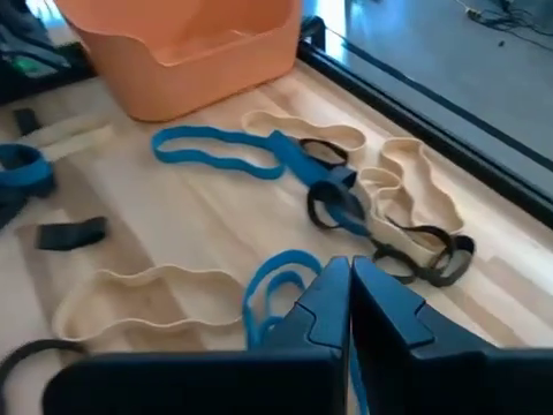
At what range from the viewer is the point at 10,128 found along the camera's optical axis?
0.47 meters

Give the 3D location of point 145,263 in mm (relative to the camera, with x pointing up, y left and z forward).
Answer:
(-49, 113, 340)

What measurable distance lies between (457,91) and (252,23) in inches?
73.28

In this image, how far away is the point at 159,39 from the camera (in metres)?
0.56

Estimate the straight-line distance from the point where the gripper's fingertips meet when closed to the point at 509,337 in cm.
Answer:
24.8

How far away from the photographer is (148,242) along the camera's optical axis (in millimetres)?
354

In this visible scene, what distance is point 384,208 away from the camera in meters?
0.34

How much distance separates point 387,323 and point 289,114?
0.43 meters

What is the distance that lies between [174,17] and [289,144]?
0.30 metres

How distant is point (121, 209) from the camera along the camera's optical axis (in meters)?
0.38

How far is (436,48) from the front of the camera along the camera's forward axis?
2371 mm

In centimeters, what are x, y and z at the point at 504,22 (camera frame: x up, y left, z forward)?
(136.0, -166.8, 256.0)

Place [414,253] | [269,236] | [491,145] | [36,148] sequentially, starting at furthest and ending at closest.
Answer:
1. [491,145]
2. [36,148]
3. [269,236]
4. [414,253]

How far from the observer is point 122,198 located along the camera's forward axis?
0.39 metres

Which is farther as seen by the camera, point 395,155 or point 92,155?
point 92,155

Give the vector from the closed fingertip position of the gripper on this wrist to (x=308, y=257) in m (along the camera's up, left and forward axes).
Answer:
(-0.024, -0.005, 0.212)

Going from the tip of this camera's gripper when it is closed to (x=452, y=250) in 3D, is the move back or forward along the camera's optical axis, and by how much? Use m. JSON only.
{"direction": "forward", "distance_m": 0.192}

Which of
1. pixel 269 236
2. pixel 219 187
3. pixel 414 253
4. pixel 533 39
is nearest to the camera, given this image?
pixel 414 253

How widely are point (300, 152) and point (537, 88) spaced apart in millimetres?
2325

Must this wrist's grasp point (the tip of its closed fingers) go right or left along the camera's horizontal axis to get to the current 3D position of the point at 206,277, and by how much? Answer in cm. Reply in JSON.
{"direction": "left", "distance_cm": 8.0}

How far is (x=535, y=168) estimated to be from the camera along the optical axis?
1626mm

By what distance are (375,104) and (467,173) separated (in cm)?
14.9

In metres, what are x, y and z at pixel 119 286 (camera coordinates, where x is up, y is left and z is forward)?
(-0.066, 0.130, 0.326)

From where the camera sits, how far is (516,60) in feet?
7.37

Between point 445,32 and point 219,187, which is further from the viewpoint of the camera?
point 445,32

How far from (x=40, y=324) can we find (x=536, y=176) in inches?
74.69
